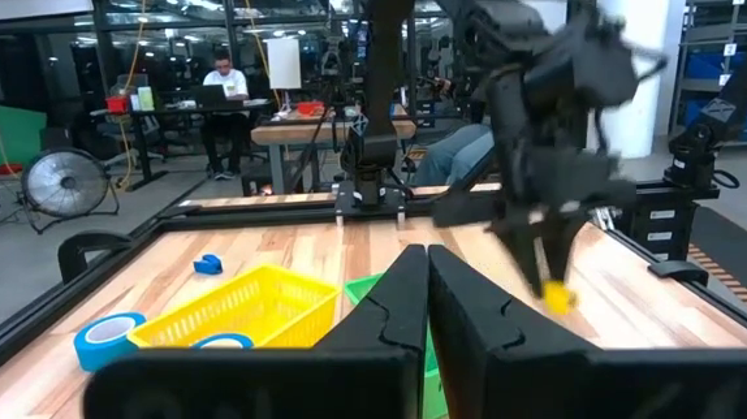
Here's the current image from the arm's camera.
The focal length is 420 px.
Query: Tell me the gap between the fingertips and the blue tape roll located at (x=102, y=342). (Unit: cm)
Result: approx 41.5 centimeters
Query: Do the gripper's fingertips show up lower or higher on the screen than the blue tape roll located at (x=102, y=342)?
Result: higher
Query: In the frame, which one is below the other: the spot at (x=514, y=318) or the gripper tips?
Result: the spot at (x=514, y=318)
